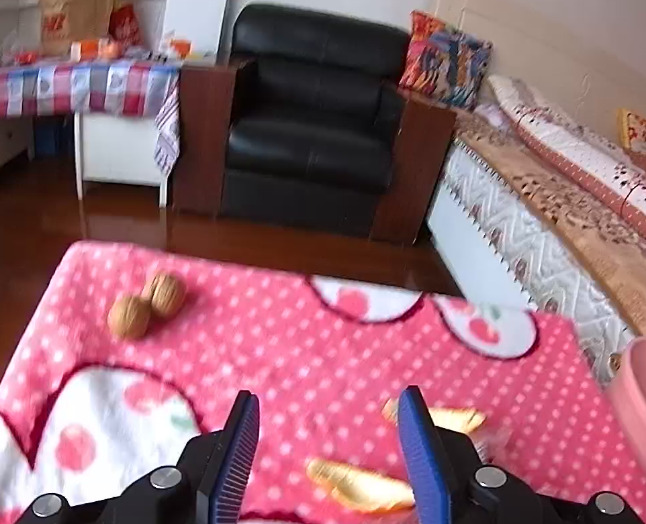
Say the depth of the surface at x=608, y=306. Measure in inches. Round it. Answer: 24 in.
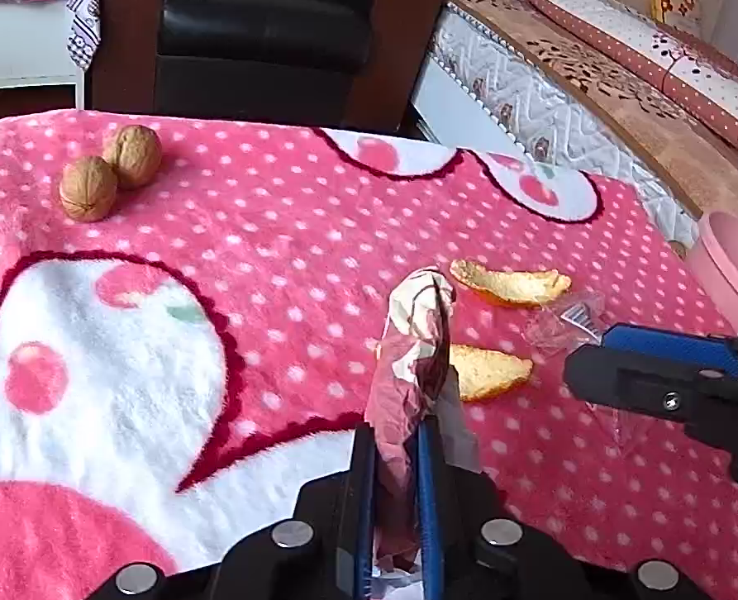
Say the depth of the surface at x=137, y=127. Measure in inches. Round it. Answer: 10 in.
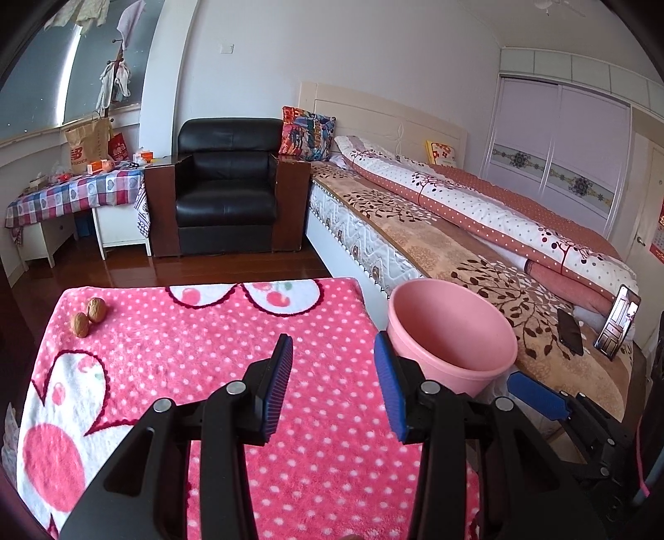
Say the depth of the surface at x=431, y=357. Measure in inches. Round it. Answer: 11 in.
